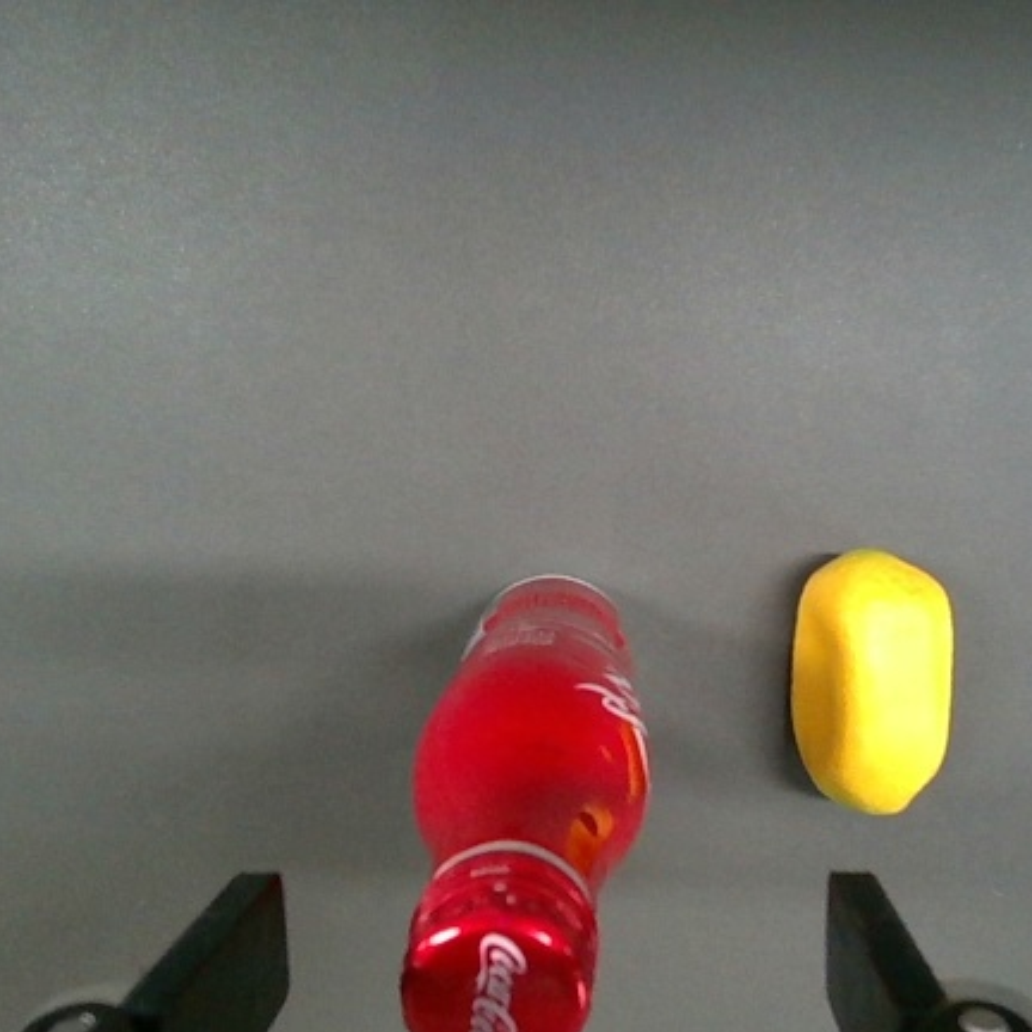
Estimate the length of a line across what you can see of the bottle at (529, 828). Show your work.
Physical span ≈ 4.2 cm
Opposite edges: (416, 821), (635, 836)
Span in the image = √((635 − 416)² + (836 − 821)²) = 220 px
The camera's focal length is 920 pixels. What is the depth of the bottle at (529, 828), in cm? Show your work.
Depth = focal length × physical span / span in the image = 920 × 4.2 / 220 = 17.6 cm
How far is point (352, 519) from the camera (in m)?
0.296
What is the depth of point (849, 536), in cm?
30.1
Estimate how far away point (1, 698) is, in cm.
30.4
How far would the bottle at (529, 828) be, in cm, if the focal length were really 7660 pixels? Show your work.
Depth = focal length × physical span / span in the image = 7660 × 4.2 / 220 = 146.2 cm
